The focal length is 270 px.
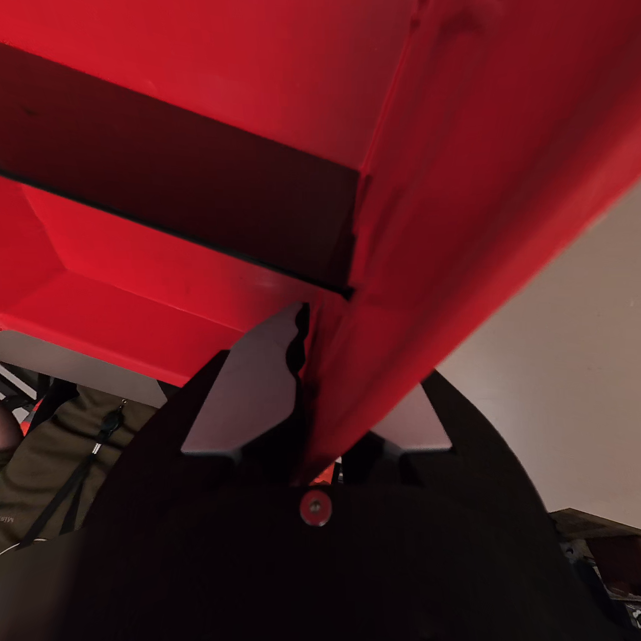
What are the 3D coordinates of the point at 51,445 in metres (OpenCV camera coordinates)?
(-0.388, 0.181, 0.388)

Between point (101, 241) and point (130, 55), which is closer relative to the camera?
point (130, 55)

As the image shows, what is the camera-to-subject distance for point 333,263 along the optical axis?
6.8cm

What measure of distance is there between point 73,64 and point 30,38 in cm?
1.5

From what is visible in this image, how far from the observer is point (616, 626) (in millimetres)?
1725

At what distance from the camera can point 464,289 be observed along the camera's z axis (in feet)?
0.108

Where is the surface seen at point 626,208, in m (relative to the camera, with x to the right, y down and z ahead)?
(0.115, -0.042, 0.101)

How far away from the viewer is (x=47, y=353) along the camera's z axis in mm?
338

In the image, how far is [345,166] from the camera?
0.108 m

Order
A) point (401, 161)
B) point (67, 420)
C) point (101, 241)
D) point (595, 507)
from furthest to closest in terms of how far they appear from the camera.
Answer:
point (67, 420), point (595, 507), point (101, 241), point (401, 161)

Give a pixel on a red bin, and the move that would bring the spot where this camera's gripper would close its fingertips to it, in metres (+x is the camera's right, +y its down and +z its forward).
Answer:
[451, 173], offset (0.021, -0.015, -0.103)

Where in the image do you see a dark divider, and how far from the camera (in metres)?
(173, 180), 0.073 metres

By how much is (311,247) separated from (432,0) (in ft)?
0.217

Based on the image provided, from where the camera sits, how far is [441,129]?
0.048 m

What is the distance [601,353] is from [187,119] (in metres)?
0.230

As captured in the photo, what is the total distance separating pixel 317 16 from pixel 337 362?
104 mm

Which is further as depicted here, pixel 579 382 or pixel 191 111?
pixel 579 382

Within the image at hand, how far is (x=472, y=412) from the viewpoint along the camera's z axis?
0.073 meters

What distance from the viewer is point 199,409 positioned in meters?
0.074
